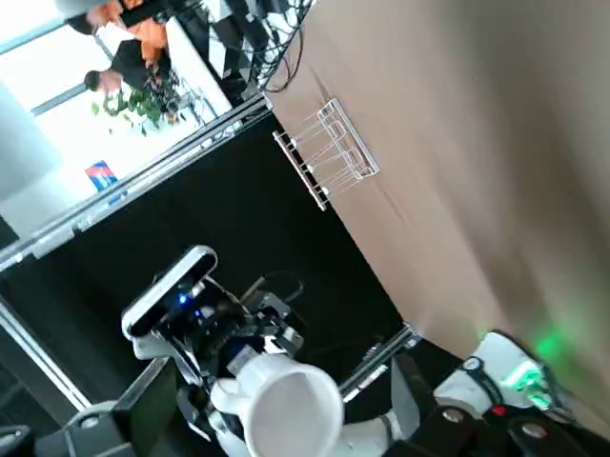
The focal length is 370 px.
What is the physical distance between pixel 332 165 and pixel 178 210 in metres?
0.605

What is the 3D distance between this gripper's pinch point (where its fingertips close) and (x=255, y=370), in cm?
19.9

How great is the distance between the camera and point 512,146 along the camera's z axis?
58.0 centimetres

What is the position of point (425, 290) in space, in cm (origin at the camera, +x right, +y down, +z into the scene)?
(39.5, 20.1, 122.0)

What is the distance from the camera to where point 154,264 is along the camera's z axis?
54.11 inches

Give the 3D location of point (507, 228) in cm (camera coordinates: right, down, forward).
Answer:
(38.7, -0.2, 70.6)

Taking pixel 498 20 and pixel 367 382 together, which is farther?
pixel 367 382

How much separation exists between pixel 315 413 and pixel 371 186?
32.91 inches

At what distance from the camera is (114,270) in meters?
1.337

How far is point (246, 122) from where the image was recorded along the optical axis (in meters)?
1.438

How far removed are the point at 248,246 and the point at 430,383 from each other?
855 millimetres

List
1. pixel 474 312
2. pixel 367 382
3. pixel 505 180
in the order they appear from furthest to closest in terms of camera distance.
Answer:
pixel 367 382, pixel 474 312, pixel 505 180

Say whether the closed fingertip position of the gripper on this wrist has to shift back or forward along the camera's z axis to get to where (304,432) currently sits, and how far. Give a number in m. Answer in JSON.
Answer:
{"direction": "forward", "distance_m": 0.168}

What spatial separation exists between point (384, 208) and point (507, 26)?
2.170 feet

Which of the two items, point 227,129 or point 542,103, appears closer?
point 542,103

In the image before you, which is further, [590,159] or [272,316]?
[590,159]

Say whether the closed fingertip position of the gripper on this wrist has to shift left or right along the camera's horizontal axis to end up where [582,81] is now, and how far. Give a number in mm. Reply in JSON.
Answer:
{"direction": "right", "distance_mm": 340}

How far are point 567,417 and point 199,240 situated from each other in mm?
1243

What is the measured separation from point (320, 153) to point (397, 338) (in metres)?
0.875

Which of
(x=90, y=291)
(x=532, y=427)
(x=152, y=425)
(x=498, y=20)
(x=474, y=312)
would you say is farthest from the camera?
(x=90, y=291)

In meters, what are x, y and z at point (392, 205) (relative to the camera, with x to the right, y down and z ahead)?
(0.245, -0.072, 1.055)

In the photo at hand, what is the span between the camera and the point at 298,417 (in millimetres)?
329

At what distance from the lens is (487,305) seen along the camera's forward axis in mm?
938

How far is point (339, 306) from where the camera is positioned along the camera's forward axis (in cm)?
156.4

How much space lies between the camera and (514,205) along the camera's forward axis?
0.654 meters

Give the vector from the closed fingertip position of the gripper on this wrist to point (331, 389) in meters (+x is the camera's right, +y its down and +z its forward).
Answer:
(0.030, 0.086, 0.167)

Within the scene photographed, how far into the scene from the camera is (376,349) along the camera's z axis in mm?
1601
